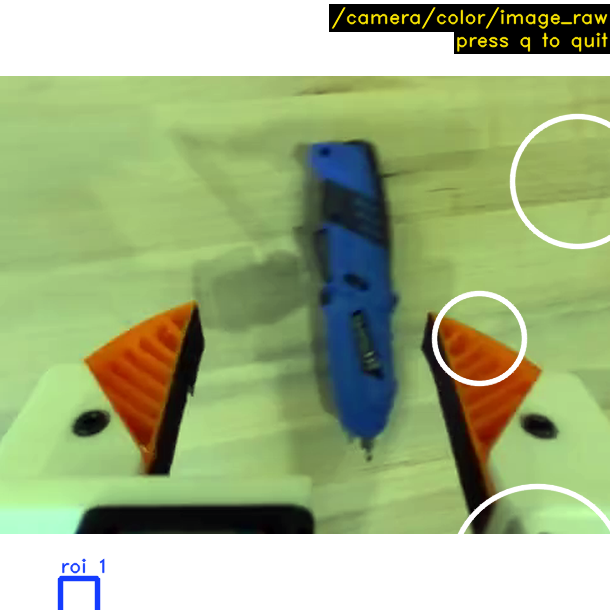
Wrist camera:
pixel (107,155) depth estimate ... 30 cm
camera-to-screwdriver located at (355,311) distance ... 31 cm
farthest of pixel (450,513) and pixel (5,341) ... pixel (450,513)
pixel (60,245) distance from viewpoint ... 31 cm
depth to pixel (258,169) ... 32 cm
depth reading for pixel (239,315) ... 34 cm
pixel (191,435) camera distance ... 35 cm
